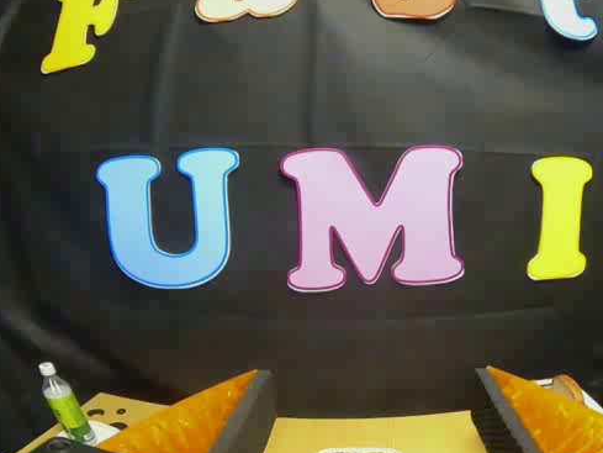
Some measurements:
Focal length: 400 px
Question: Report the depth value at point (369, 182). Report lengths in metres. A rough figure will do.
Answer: 0.77

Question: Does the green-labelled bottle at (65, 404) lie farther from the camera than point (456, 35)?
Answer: no

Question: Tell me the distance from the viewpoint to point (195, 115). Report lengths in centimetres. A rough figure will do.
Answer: 79

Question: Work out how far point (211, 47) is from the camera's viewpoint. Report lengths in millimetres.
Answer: 774

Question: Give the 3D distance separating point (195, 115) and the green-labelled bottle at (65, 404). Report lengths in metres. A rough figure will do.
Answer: 0.71

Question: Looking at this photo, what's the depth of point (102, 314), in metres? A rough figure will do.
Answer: 0.86

